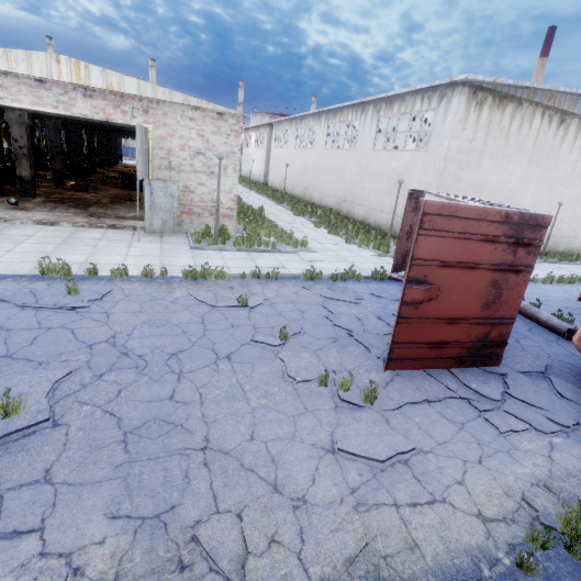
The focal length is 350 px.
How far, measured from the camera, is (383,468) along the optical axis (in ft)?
14.2

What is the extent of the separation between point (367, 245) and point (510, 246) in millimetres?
10997

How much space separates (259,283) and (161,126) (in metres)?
8.22

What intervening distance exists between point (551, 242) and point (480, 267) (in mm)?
20297

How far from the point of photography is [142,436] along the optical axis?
444 cm

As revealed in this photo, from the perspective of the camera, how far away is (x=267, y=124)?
4686 centimetres

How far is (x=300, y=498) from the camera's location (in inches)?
151

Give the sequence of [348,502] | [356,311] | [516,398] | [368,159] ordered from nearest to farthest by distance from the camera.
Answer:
[348,502]
[516,398]
[356,311]
[368,159]

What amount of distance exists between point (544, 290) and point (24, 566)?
640 inches

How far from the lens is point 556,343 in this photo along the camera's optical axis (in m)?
8.64

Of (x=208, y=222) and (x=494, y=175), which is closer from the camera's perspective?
(x=208, y=222)

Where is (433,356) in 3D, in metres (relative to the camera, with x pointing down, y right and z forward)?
(1.24, 2.71, 6.53)

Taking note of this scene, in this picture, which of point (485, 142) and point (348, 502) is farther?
point (485, 142)

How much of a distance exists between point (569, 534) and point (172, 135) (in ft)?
51.0

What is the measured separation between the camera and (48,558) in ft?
10.2

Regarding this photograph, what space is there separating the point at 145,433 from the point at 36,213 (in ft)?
47.1

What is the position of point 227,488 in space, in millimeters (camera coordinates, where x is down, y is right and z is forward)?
(2139, -667, 3876)

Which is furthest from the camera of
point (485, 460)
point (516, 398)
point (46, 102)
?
point (46, 102)

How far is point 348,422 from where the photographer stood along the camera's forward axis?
506cm

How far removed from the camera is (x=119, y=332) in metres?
6.77

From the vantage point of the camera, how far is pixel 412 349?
636cm

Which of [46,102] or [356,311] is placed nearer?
[356,311]

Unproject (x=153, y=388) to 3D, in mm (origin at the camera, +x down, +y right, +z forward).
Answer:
(1441, -2018, 5332)
